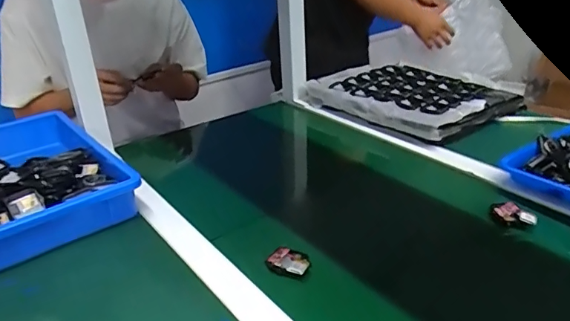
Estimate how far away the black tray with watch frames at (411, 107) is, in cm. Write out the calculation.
Edges: (300, 91), (524, 104)
Actual span ~ 47.5 cm
Span in pixels = sqrt((524 - 300)**2 + (104 - 91)**2) = 224 px
Focal length ~ 470 px
Depth = focal length * actual span / span in pixels = 470 * 47.5 / 224 = 99.7 cm
